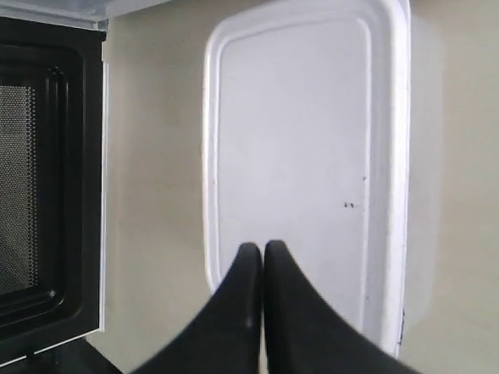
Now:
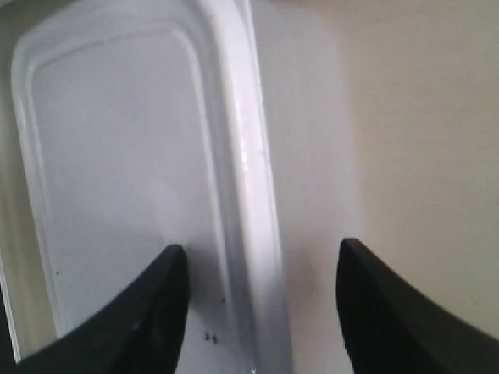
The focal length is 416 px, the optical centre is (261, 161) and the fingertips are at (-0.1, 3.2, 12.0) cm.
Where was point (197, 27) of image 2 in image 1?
[375, 16]
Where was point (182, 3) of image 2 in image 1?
[367, 3]
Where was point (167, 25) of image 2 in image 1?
[352, 15]
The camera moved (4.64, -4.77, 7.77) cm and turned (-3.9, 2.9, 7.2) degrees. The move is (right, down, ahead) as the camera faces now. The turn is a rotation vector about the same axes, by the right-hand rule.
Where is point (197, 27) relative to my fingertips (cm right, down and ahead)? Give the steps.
In image 1: (375, 16)
Lens distortion: small
Corrected for the turn = (375, 16) rotated by (3.9, -2.9, -7.2) degrees = (334, -27)
Disparity in x = 334 - 197 = 137 px
Pixels from centre = 334 - 261 = 73 px
Depth = (focal length * move right - pixels from centre * move ahead) / disparity = (416 * 4.64 - 73 * 7.77) / 137 = (1930.24 - 567.21) / 137 = 1363.03 / 137 = 9.9 cm
Right of the camera = (x - centre x) * depth / focal length = (197 - 261) * 9.9 / 416 = -1.5 cm
Down from the camera = (y - centre y) * depth / focal length = (27 - 161) * 9.9 / 416 = -3.2 cm
Offset = (right, down, depth) - fingertips = (-1.5, -3.2, 9.9) - (-0.1, 3.2, 12.0) = (-1.4, -6.4, -2.1) cm
Is that point where the fingertips would close? no
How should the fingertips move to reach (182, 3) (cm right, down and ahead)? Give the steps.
In image 1: (367, 3)
Lens distortion: small
Corrected for the turn = (367, 3) rotated by (3.9, -2.9, -7.2) degrees = (325, -39)
Disparity in x = 325 - 182 = 143 px
Pixels from centre = 325 - 261 = 64 px
Depth = (focal length * move right - pixels from centre * move ahead) / disparity = (416 * 4.64 - 64 * 7.77) / 143 = (1930.24 - 497.28) / 143 = 1432.96 / 143 = 10.0 cm
Right of the camera = (x - centre x) * depth / focal length = (182 - 261) * 10.0 / 416 = -1.9 cm
Down from the camera = (y - centre y) * depth / focal length = (3 - 161) * 10.0 / 416 = -3.8 cm
Offset = (right, down, depth) - fingertips = (-1.9, -3.8, 10.0) - (-0.1, 3.2, 12.0) = (-1.8, -7.0, -2.0) cm
Is that point where the fingertips would close? no
